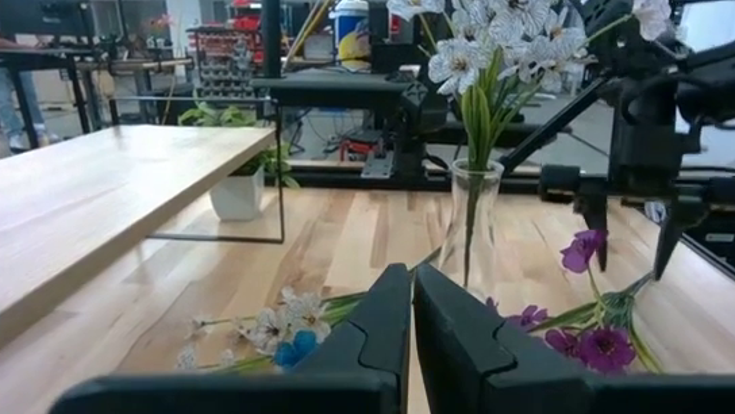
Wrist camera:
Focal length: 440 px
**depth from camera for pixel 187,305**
Pixel 187,305 has a depth from the camera of 43.7 centimetres.

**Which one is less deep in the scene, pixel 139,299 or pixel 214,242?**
Checking pixel 139,299 against pixel 214,242, the one with less depth is pixel 139,299.

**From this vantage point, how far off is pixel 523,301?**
Pixel 523,301 lies at roughly 48.0 centimetres from the camera.

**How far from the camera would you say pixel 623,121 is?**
The depth of pixel 623,121 is 41.3 centimetres.

